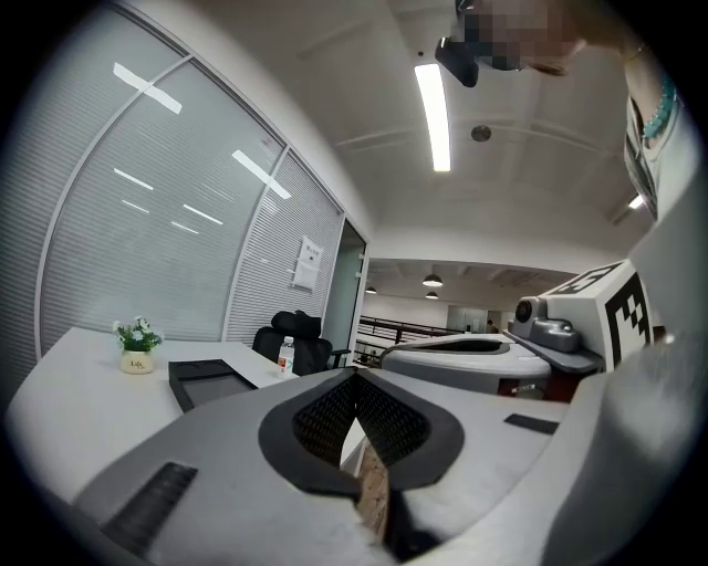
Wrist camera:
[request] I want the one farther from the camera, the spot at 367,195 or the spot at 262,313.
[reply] the spot at 367,195
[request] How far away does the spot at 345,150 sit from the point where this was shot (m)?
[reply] 2.04 m
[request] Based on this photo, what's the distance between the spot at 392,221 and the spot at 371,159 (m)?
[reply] 1.20 m
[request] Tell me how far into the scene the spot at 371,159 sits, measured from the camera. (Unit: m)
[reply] 2.48 m
